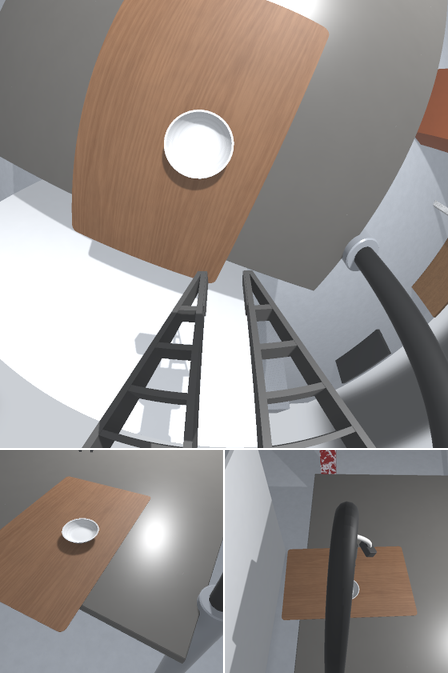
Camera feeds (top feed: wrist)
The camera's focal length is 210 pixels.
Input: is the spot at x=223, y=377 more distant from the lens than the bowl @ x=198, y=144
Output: Yes
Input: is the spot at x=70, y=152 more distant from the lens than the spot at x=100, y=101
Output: Yes
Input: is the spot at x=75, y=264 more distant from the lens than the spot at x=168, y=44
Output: Yes
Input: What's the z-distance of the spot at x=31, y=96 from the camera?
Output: 24.3 cm
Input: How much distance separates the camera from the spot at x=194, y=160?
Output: 31.5 cm
